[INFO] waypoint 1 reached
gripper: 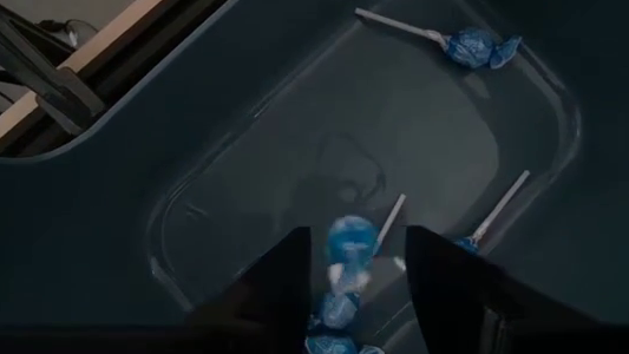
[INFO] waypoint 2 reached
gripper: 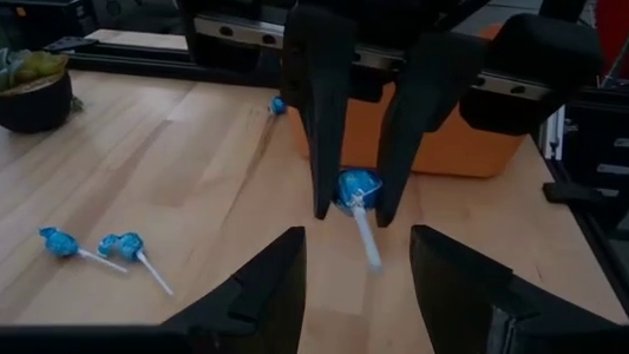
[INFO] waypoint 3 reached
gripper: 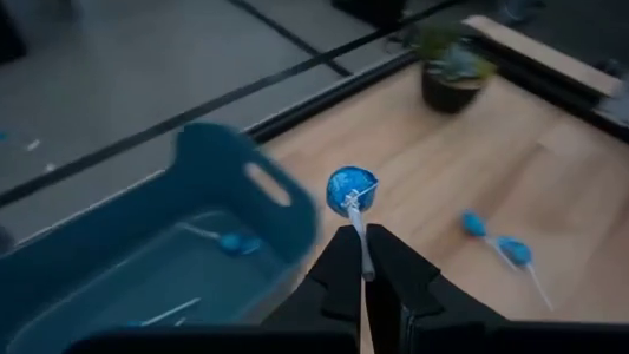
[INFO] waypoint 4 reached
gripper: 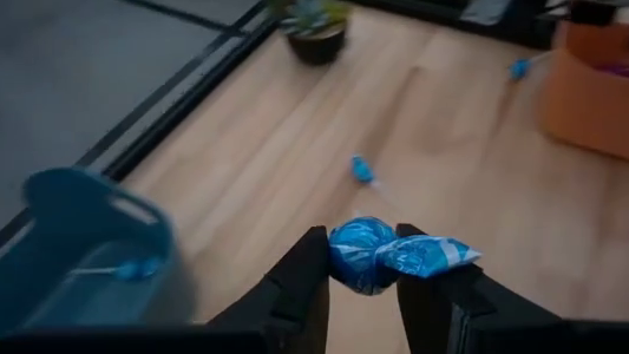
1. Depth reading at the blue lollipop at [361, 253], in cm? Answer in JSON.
{"answer_cm": 8.9}
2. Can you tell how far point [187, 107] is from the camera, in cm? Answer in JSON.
{"answer_cm": 54.7}
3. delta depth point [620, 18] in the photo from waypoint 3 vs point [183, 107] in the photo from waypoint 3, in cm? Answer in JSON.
{"answer_cm": 86.1}
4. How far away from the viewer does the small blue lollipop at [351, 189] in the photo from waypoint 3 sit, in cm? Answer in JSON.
{"answer_cm": 12.4}
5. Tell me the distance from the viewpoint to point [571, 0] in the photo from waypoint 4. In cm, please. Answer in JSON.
{"answer_cm": 25.7}
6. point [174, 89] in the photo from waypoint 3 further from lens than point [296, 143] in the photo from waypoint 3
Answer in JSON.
{"answer": true}
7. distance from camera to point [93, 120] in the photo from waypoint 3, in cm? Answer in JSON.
{"answer_cm": 176.6}
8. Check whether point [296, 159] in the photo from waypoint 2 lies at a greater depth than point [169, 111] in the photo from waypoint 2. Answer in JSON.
{"answer": false}
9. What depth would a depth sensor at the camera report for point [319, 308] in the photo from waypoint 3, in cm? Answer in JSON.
{"answer_cm": 6.2}
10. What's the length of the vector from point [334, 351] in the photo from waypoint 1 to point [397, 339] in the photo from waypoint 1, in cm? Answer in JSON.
{"answer_cm": 3.6}
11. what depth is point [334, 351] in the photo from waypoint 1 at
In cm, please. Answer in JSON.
{"answer_cm": 19.5}
